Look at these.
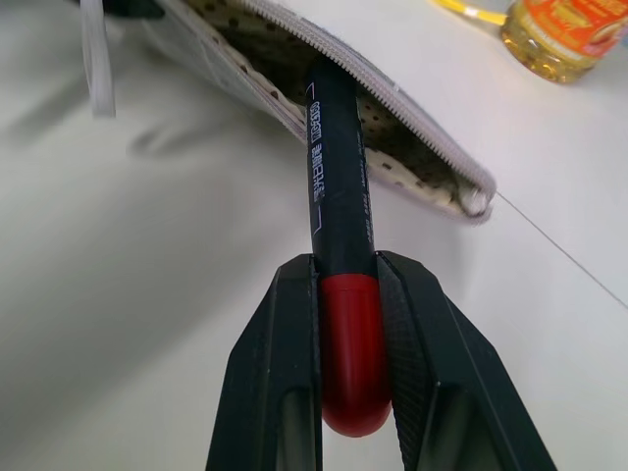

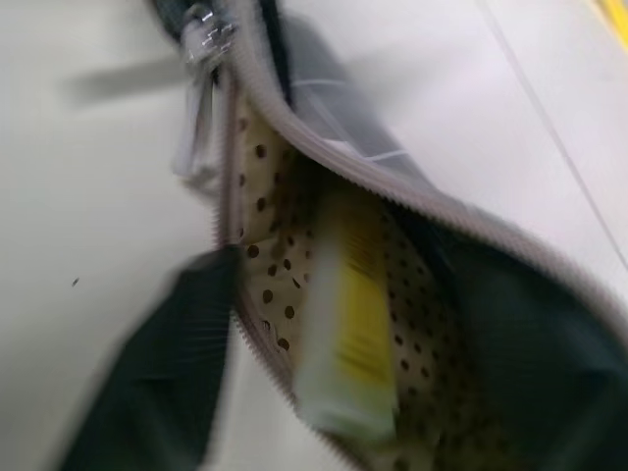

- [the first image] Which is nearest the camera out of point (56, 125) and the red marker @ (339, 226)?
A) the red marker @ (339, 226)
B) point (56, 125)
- A) the red marker @ (339, 226)
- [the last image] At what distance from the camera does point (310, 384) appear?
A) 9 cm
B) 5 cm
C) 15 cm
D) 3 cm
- A) 9 cm
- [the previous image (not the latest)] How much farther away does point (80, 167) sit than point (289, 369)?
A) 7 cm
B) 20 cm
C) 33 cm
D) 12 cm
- D) 12 cm
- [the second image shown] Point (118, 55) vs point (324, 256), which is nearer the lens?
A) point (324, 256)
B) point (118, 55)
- A) point (324, 256)
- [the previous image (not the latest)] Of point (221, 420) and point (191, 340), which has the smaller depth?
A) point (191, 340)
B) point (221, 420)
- B) point (221, 420)
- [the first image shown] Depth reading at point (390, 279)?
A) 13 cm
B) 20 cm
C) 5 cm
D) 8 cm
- D) 8 cm
